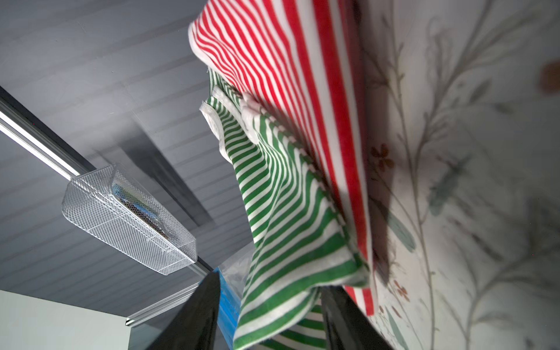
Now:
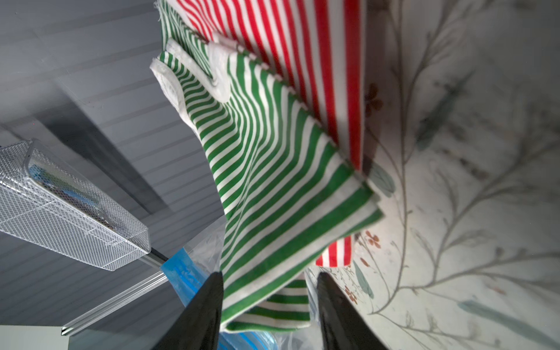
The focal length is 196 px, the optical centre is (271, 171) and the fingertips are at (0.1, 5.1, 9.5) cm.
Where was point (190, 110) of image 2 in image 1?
[228, 147]
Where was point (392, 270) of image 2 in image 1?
[424, 329]
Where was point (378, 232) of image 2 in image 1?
[404, 284]
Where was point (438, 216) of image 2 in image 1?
[461, 286]
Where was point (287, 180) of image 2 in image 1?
[295, 226]
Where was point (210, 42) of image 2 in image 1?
[242, 99]
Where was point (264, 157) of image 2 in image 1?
[284, 197]
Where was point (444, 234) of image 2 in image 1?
[469, 306]
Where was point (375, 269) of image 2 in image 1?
[407, 323]
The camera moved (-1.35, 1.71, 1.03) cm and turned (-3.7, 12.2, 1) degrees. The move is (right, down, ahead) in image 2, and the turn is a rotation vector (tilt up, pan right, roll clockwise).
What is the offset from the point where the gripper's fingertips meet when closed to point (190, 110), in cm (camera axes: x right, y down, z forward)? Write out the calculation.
Match in image 1: (228, 147)
Lens distortion: small, but non-square pixels can throw off triangulation
Depth by eye ≈ 18.0 cm
Right of the camera ≈ -7.4 cm
Down from the camera ≈ -5.2 cm
From the fingertips = (right, down, depth) − fingertips = (-7.4, -5.2, 18.0) − (0.1, 5.1, 9.5) = (-7.5, -10.3, 8.5) cm
Would closing now pinch that exact spot? no
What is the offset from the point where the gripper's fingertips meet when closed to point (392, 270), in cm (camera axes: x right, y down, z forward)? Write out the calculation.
Match in image 1: (424, 329)
Lens distortion: small
Corrected for the turn = (424, 329) rotated by (3.7, -12.2, -1) degrees = (363, 290)
Shift in x = 363 − 392 = -29 px
Pixels from centre = 363 − 271 = 92 px
Depth = (focal length × move right − pixels from centre × move ahead) / shift = (196 × (-1.35) − 92 × 1.03) / (-29) = (-264.6 − 94.76) / (-29) = -359.36 / (-29) = 12.4 cm
Right of the camera ≈ 7.7 cm
Down from the camera ≈ 5.9 cm
From the fingertips = (right, down, depth) − fingertips = (7.7, 5.9, 12.4) − (0.1, 5.1, 9.5) = (7.6, 0.8, 2.9) cm
Would closing now pinch that exact spot? no
